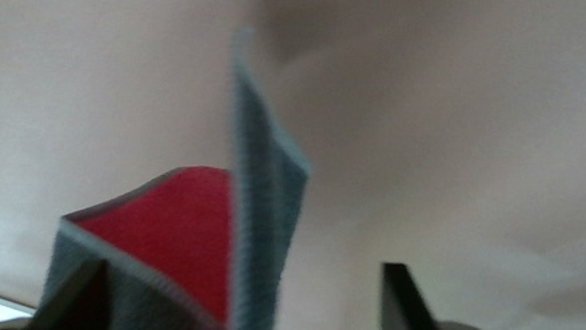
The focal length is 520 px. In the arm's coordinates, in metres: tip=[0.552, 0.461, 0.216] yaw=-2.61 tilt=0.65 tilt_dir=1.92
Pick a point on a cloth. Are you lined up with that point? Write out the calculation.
Cloth: at (186, 234)
Going straight down, the gripper lands at: (252, 256)
Error right in the image ≈ -0.030 m
Error up in the image ≈ -0.023 m, ignoring height (the point only appears above the landing spot because of the viewpoint)
Image right, in the arm's axes = (cos(yaw), sin(yaw)) = (cos(-2.61), sin(-2.61)) = (-0.862, -0.507)
Image up, in the arm's axes = (-sin(yaw), cos(yaw)) = (0.507, -0.862)
Move = error right × image right + error up × image up = -0.030 × (-0.862, -0.507) + (-0.023) × (0.507, -0.862) = (0.014, 0.035) m
Target = tip + move = (0.552, 0.461) + (0.014, 0.035) = (0.566, 0.496) m
Length of the move = √(0.014² + 0.035²) = 0.038 m
Lined up (within 0.02 m)? 0.038 ≥ 0.02, so no
